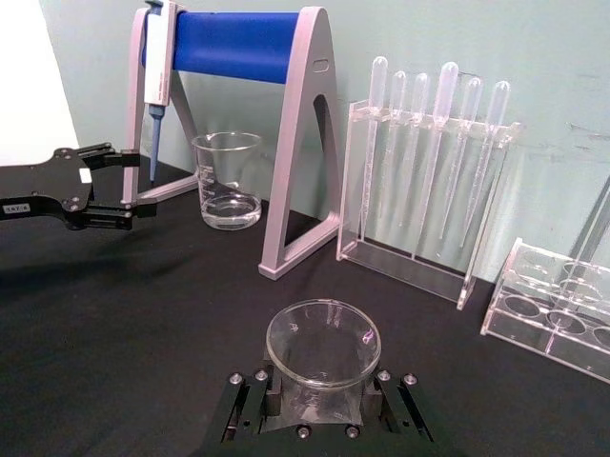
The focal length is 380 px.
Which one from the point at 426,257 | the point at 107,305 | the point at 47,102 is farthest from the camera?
the point at 47,102

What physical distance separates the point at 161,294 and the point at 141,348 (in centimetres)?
7.5

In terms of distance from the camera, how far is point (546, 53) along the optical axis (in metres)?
0.322

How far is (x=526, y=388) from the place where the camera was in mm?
302

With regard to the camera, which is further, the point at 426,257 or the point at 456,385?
the point at 426,257

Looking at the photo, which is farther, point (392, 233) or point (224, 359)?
point (392, 233)

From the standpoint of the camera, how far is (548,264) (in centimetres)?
37.4

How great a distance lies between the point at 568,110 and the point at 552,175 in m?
0.060

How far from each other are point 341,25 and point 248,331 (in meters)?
0.350

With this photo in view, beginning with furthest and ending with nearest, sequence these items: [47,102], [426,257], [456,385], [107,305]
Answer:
[47,102]
[426,257]
[107,305]
[456,385]

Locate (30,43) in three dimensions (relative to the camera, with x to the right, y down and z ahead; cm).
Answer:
(-60.3, -41.3, 82.6)

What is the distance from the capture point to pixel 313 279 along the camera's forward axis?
0.423m

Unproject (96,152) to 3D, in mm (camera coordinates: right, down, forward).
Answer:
(-205, -76, 371)

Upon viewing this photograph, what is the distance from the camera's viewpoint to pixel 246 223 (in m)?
0.519

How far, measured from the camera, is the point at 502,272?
1.107ft

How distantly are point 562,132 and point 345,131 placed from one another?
22.4 cm

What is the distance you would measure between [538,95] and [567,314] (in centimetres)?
20.9

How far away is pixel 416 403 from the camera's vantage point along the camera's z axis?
0.428 ft

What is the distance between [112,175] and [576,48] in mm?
677

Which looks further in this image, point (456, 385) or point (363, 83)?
point (363, 83)

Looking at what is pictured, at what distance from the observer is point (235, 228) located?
0.514m

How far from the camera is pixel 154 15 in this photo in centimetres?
43.3

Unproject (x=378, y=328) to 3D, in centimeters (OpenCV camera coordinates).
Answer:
(7.3, 9.6, 35.9)
